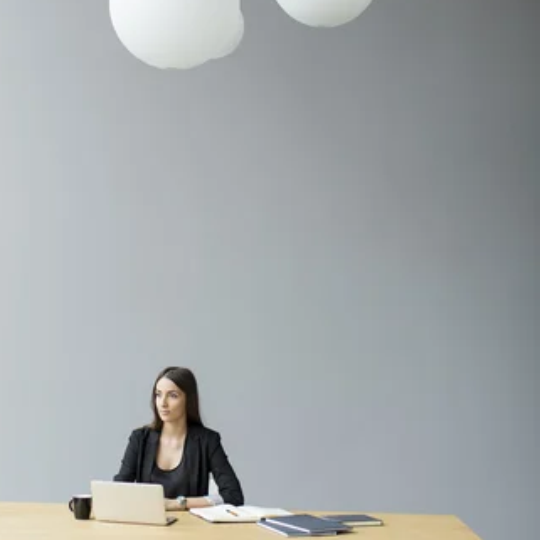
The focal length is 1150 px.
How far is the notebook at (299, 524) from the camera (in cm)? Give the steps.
Endpoints: (261, 525), (344, 526)
Actual size: about 28.2 cm
Apparent size = sqrt((344 - 261)^2 + (526 - 525)^2) = 83 px
Distance = focal length * actual size / apparent size = 1150 * 28.2 / 83 = 390.7 cm
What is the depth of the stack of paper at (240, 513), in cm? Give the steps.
Endpoints: (190, 512), (290, 512)
Actual size: about 35.7 cm
Apparent size = 290 - 190 = 100 px
Distance = focal length * actual size / apparent size = 1150 * 35.7 / 100 = 410.6 cm
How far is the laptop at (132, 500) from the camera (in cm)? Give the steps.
Endpoints: (91, 514), (174, 520)
Actual size: about 28.2 cm
Apparent size = sqrt((174 - 91)^2 + (520 - 514)^2) = 83 px
Distance = focal length * actual size / apparent size = 1150 * 28.2 / 83 = 390.7 cm
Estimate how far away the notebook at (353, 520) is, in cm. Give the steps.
Endpoints: (326, 519), (381, 519)
Actual size: about 19.5 cm
Apparent size = 381 - 326 = 55 px
Distance = focal length * actual size / apparent size = 1150 * 19.5 / 55 = 407.7 cm
